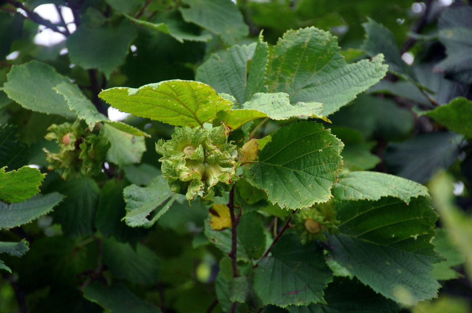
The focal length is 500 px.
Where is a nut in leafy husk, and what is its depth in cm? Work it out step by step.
Pixel: (199, 162)
Edge pixels: (156, 144), (237, 177)
Size in the image = √((237 - 156)² + (177 - 144)²) = 87 px
True size ≈ 5.0 cm
Depth = focal length · true size / size in the image = 500 · 5.0 / 87 = 28.7 cm
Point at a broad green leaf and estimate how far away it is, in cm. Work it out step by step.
Pixel: (169, 102)
Edge pixels: (99, 96), (230, 106)
Size in the image = √((230 - 99)² + (106 - 96)²) = 131 px
True size ≈ 7.7 cm
Depth = focal length · true size / size in the image = 500 · 7.7 / 131 = 29.4 cm
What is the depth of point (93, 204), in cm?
44.7
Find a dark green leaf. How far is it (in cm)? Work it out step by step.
Pixel: (320, 70)
Edge pixels: (272, 59), (377, 81)
Size in the image = √((377 - 272)² + (81 - 59)²) = 107 px
True size ≈ 7.9 cm
Depth = focal length · true size / size in the image = 500 · 7.9 / 107 = 36.9 cm
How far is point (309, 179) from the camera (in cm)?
30.4
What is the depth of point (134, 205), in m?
0.333
